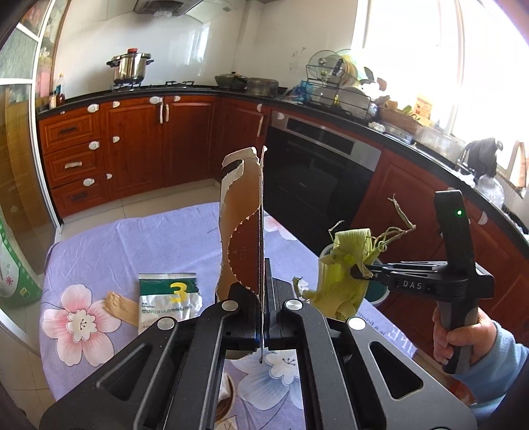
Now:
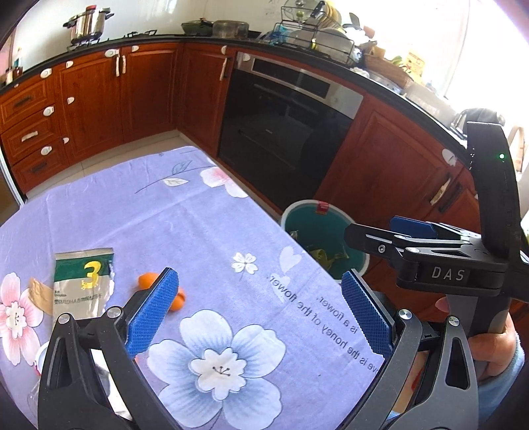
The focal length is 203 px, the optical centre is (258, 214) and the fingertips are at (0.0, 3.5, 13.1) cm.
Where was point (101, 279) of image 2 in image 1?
[189, 296]
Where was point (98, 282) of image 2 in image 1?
[187, 297]
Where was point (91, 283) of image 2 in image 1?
[179, 298]
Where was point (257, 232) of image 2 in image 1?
[307, 265]
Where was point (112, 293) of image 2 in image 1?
[201, 306]
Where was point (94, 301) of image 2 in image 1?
[185, 311]
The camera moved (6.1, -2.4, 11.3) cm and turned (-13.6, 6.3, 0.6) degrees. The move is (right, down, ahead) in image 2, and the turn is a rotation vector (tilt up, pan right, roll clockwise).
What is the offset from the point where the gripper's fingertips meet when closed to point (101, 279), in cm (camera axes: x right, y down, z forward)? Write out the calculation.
In image 1: (189, 296)
Lens distortion: too large to triangulate
Depth by eye ≈ 19.7 cm
Right of the camera ≈ -20.6 cm
Down from the camera ≈ 8.6 cm
Offset = (right, down, depth) - fingertips = (-20.6, 8.6, 19.7) - (0.0, 3.5, 13.1) = (-20.6, 5.1, 6.6) cm
Between the fingers? no
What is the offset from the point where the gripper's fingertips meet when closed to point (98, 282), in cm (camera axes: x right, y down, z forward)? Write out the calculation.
In image 1: (187, 297)
Lens distortion: too large to triangulate
Depth by eye ≈ 19.3 cm
Right of the camera ≈ -20.9 cm
Down from the camera ≈ 8.9 cm
Offset = (right, down, depth) - fingertips = (-20.9, 8.9, 19.3) - (0.0, 3.5, 13.1) = (-20.9, 5.4, 6.2) cm
Between the fingers? no
